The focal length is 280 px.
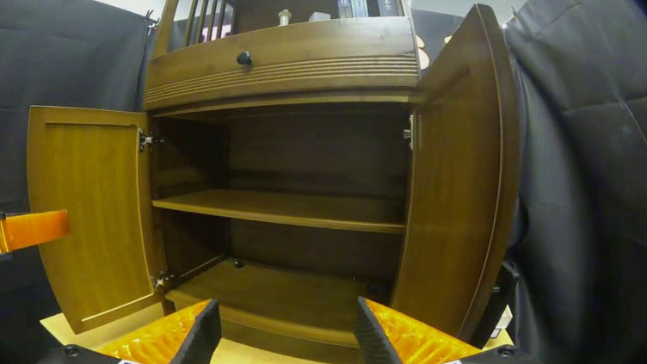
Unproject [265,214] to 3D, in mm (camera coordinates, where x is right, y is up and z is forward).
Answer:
(-103, -66, 481)

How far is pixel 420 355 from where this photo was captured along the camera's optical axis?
84 millimetres

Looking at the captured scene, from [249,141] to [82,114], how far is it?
536mm

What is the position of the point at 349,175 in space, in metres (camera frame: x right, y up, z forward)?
(0.075, 0.022, 0.780)

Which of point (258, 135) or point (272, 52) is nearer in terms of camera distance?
point (272, 52)

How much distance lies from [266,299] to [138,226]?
367mm

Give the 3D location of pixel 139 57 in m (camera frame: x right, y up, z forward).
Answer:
(-0.903, 0.738, 1.031)

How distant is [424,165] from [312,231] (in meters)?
0.548

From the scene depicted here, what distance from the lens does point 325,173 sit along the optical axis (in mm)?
794

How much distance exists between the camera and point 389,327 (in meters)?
0.112

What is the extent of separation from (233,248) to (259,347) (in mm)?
428

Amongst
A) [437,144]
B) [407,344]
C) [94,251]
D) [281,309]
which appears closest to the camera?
[407,344]

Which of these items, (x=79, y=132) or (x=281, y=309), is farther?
(x=281, y=309)

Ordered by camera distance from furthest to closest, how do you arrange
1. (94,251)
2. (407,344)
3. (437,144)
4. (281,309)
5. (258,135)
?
1. (258,135)
2. (281,309)
3. (94,251)
4. (437,144)
5. (407,344)

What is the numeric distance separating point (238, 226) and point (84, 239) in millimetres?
537

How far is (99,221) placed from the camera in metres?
0.396

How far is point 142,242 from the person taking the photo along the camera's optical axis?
510mm

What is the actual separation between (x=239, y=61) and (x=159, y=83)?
0.215 meters

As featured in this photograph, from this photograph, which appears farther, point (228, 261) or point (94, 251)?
point (228, 261)

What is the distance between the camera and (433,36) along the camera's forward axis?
39.76 inches

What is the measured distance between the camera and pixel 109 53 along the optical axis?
0.856m

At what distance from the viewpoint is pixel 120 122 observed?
0.426m

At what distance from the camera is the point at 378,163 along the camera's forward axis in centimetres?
75.8
